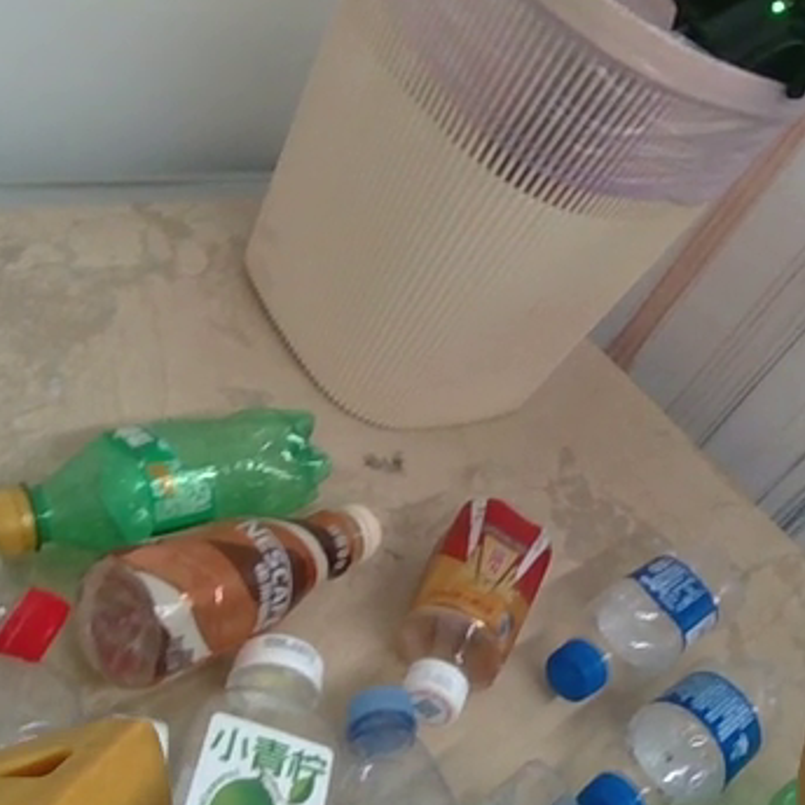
Q: If the blue-capped bottle at 698,733 slides right in the image, does the sideways gap between it and the green bottle at 167,476 get smaller?
A: No.
Q: With only leftward moves allowed in the camera's view, which of the blue-capped bottle at 698,733 or the green bottle at 167,476 should be moved to close the gap between them?
A: The blue-capped bottle.
